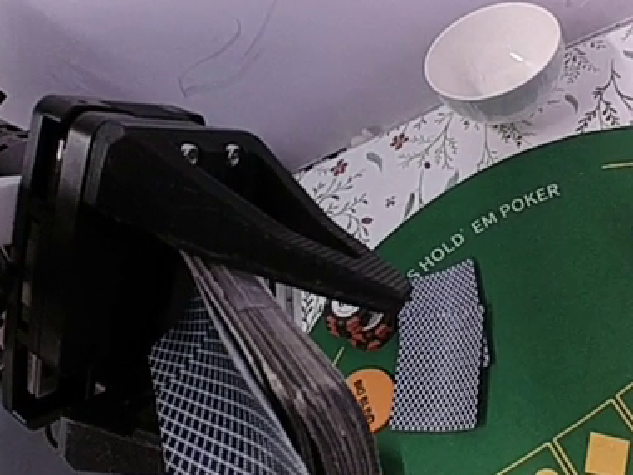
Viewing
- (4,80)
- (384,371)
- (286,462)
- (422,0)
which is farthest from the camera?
(4,80)

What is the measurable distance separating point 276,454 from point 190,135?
8.3cm

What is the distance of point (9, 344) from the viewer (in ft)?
0.486

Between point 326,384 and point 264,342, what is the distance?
15 millimetres

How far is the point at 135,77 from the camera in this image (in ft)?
1.793

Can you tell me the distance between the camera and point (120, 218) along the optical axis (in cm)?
12.5

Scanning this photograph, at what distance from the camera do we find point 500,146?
1.456ft

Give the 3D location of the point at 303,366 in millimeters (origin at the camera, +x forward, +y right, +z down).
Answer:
(95, -2, 22)

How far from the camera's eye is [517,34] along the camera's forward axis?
438 millimetres

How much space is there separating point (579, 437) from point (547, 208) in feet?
0.554

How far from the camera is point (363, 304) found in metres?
0.129

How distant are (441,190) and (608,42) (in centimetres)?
20.9

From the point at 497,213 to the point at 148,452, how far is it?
1.084 ft

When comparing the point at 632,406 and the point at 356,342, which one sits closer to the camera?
the point at 632,406

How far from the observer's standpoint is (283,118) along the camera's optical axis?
23.42 inches

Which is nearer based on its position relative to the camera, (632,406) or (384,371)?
(632,406)

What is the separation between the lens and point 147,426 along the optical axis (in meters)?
0.152

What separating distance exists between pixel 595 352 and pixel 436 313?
0.115 m

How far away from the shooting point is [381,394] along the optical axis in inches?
14.71

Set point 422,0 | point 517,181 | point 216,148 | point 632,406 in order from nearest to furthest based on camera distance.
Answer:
point 216,148 → point 632,406 → point 517,181 → point 422,0

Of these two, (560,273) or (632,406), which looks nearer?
(632,406)

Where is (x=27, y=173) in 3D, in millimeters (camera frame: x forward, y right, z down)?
(135, -76, -16)

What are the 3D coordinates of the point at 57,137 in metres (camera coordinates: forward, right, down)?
(0.132, -0.066, -0.025)
